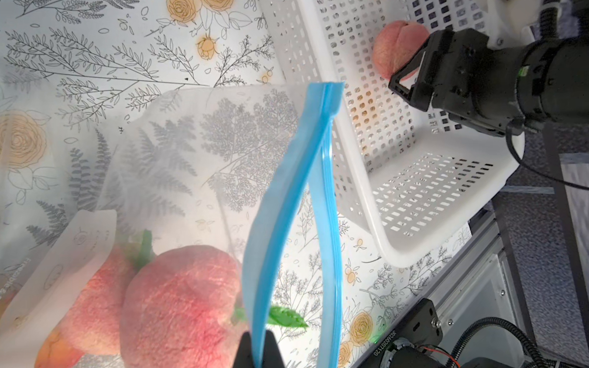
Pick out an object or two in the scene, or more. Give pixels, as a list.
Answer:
- blue zipper (288,199)
- clear zip-top bag (174,153)

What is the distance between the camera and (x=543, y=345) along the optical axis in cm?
62.7

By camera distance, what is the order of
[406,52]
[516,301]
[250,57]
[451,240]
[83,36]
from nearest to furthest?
[83,36] → [250,57] → [406,52] → [451,240] → [516,301]

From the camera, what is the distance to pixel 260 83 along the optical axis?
304mm

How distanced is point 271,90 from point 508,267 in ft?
1.800

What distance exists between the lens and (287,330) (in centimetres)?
33.0

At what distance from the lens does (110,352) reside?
0.185 m

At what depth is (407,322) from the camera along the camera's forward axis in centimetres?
43.2

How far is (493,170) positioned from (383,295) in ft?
0.630

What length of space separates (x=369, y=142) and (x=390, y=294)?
19.5cm

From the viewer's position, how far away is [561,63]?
232mm

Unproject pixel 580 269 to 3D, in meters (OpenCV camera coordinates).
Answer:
(0.427, 0.121, 0.516)

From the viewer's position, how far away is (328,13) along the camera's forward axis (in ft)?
1.149

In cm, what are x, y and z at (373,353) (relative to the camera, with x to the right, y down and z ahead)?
(9.8, 20.5, 40.4)

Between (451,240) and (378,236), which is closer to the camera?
(378,236)

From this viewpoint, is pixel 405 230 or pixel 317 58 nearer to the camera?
pixel 317 58

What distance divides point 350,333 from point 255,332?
0.337m

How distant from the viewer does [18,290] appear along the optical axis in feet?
0.619
